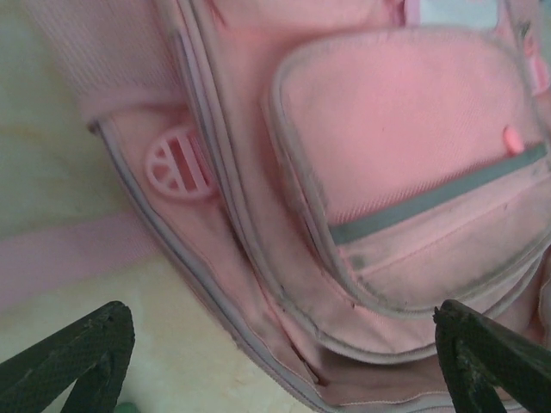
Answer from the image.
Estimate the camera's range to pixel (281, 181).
Approximately 14.9 cm.
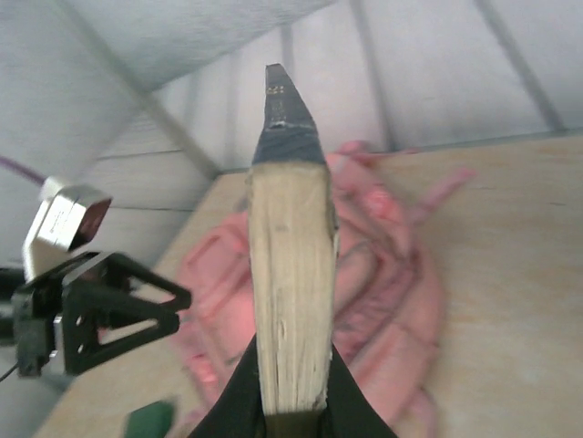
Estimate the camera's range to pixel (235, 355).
Approximately 42.9 cm.
